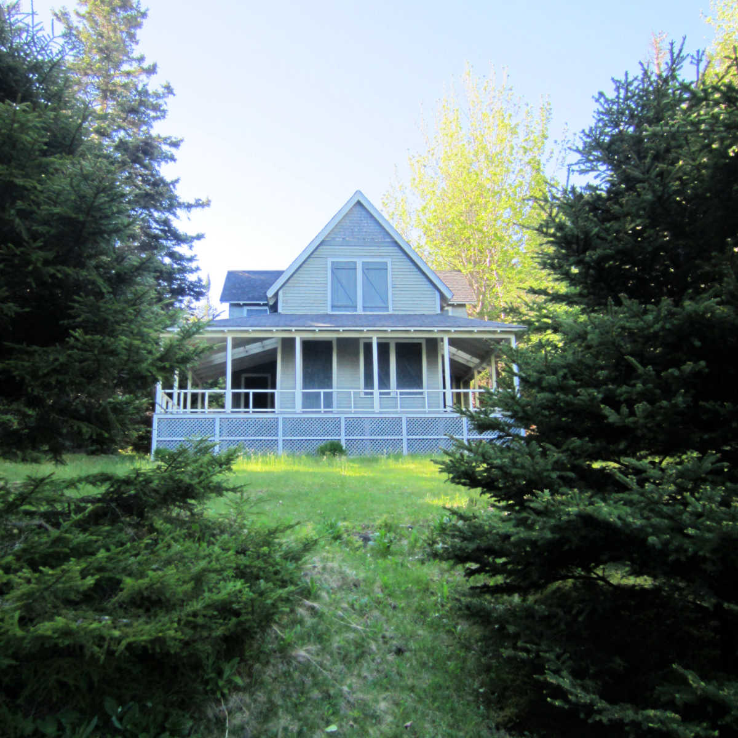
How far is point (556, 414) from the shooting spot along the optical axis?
4262 millimetres

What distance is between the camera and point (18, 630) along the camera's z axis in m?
2.53

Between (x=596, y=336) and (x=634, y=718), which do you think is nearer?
(x=634, y=718)

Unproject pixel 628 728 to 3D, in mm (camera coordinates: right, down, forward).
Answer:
(1434, 1988, 3127)

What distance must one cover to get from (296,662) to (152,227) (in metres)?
24.1

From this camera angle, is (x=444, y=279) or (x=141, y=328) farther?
(x=444, y=279)

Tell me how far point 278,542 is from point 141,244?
22.7 meters

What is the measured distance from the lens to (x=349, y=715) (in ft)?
13.9

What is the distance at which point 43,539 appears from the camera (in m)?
3.28

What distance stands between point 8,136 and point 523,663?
17.9 ft

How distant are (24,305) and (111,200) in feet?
3.60

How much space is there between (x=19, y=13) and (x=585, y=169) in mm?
5018

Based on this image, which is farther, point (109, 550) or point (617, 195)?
point (617, 195)

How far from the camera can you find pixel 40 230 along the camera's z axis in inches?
159

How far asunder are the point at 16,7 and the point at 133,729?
18.2ft

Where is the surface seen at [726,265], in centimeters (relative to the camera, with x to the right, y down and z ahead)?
(247, -72, 392)

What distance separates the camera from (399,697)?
4.45 meters

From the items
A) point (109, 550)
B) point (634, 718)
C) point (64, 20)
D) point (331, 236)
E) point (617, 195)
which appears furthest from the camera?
point (64, 20)

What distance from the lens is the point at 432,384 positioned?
64.4 ft

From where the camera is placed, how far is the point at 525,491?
420 centimetres

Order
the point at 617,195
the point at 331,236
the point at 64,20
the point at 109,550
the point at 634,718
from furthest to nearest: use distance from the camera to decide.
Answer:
the point at 64,20
the point at 331,236
the point at 617,195
the point at 109,550
the point at 634,718

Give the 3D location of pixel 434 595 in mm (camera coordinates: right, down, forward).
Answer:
(663, 2286, 5719)

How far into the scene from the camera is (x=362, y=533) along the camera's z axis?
7078 millimetres
